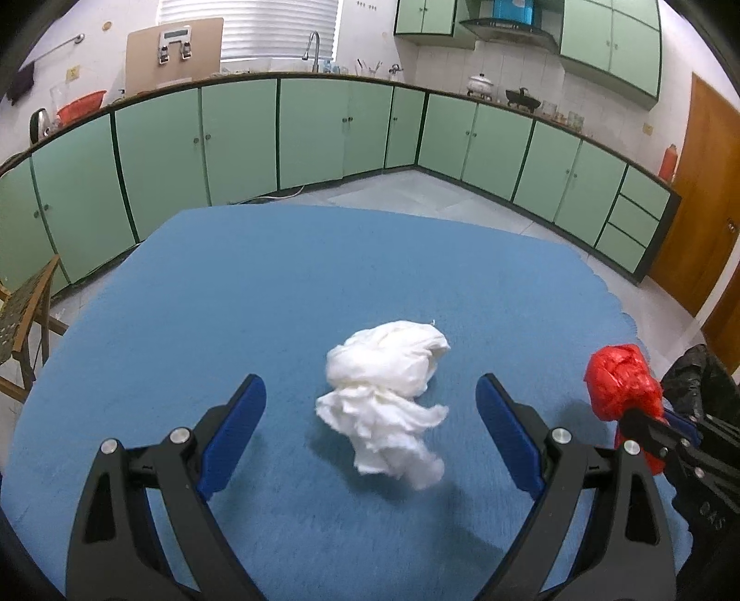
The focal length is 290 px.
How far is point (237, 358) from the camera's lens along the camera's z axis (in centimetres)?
16.4

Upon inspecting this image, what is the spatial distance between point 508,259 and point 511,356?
0.460 feet

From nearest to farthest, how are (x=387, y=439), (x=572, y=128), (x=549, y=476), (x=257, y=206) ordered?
(x=549, y=476) → (x=387, y=439) → (x=257, y=206) → (x=572, y=128)

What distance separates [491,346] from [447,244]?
0.139 meters

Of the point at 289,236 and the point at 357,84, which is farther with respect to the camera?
the point at 357,84

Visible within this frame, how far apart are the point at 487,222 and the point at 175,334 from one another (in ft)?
5.984

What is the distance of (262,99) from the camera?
1115 millimetres

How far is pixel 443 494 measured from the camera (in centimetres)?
11.6

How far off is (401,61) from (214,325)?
314.8 centimetres

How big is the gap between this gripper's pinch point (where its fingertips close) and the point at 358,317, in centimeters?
7.7

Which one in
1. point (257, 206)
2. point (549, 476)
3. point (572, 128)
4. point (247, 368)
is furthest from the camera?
point (572, 128)

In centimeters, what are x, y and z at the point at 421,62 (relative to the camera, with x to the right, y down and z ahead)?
(52.1, -257.5, 220.7)

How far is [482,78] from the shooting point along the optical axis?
5.642 ft

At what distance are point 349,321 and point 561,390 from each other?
0.163m

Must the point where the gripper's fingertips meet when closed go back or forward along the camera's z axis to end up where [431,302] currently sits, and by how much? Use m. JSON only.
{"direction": "forward", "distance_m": 0.092}

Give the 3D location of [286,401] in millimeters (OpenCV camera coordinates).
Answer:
(-49, 56, 148)

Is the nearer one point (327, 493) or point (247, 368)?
point (327, 493)

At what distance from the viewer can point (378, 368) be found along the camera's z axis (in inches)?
4.64

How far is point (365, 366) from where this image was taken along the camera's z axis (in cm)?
11.9

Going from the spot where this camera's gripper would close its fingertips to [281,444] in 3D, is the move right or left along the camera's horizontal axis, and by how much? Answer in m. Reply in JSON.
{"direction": "left", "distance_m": 0.047}

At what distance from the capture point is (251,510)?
0.099 metres

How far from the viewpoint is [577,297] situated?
0.247 meters

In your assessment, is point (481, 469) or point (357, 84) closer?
point (481, 469)

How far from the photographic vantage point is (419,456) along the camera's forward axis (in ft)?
0.337

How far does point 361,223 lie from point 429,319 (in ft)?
0.506

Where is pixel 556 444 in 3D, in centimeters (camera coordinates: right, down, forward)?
(5.4, 4.2, 6.3)

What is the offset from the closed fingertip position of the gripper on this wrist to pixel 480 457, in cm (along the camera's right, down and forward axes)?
(5.9, 5.0, 0.1)
